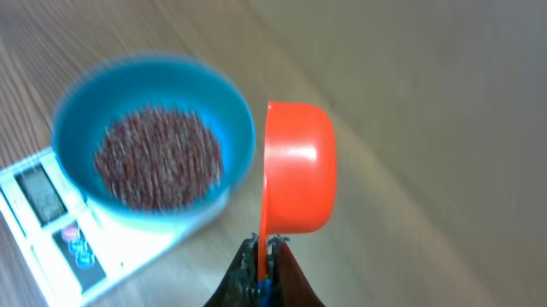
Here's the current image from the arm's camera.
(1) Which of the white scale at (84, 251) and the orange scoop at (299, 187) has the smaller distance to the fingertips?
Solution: the orange scoop
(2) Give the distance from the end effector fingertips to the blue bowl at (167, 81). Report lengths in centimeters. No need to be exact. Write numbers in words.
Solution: twenty-six centimetres
